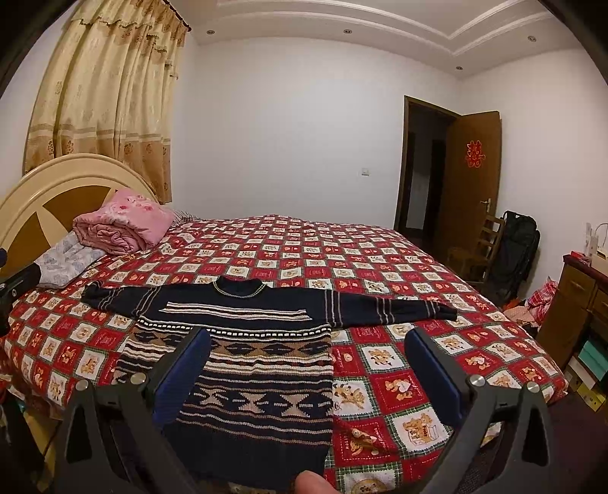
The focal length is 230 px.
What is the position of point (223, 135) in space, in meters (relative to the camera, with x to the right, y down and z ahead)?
(-0.877, -1.329, 2.107)

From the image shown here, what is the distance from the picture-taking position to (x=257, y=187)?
235.2 centimetres

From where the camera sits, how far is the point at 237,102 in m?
1.990

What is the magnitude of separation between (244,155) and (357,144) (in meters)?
1.225

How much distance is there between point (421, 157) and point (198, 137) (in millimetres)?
3668

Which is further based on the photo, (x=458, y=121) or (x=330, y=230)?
(x=458, y=121)

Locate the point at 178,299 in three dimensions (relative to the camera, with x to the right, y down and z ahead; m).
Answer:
(-0.364, 0.108, 0.588)

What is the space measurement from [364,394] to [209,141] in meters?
2.583

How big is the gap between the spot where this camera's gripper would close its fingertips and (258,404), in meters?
0.290

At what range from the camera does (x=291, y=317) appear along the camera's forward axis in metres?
0.563

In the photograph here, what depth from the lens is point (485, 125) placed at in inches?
64.91

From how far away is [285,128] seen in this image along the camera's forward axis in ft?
7.082

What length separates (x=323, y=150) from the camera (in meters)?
2.280

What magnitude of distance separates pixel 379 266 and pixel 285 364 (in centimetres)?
64.8

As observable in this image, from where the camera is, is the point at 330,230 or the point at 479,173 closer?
the point at 330,230

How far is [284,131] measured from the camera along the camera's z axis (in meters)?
2.172

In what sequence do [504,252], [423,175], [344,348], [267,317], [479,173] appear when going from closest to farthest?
[344,348], [267,317], [504,252], [479,173], [423,175]

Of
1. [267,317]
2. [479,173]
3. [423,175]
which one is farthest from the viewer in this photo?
[423,175]

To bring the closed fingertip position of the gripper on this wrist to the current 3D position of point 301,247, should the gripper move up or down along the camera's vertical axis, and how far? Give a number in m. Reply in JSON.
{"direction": "up", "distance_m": 0.102}

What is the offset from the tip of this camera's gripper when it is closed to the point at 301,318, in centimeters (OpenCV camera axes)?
(-1.3, 10.3, 43.0)

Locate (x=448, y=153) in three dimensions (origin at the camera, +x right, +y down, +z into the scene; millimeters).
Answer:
(1911, -1450, 2465)

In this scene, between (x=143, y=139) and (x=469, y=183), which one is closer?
(x=143, y=139)

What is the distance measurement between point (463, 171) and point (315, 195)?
6.145 ft

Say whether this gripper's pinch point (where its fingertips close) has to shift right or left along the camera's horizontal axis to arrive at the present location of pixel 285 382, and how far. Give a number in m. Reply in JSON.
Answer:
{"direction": "left", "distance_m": 0.038}

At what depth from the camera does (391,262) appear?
1.001m

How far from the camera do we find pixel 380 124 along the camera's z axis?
7.199ft

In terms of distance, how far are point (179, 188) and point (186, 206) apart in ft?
0.761
